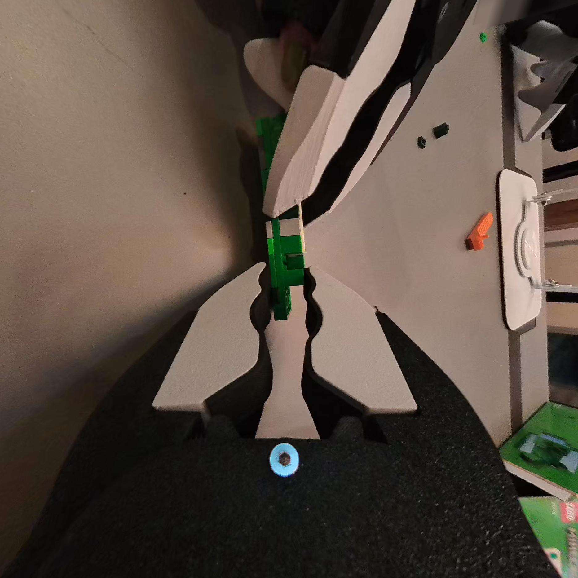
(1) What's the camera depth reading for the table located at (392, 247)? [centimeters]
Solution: About 21.5 cm.
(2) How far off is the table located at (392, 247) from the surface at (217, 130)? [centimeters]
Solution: About 15.9 cm.
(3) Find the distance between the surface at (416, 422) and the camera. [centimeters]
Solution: About 6.0 cm.
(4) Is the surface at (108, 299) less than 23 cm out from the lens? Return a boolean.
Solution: True
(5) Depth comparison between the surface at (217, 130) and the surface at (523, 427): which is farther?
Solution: The surface at (523, 427).
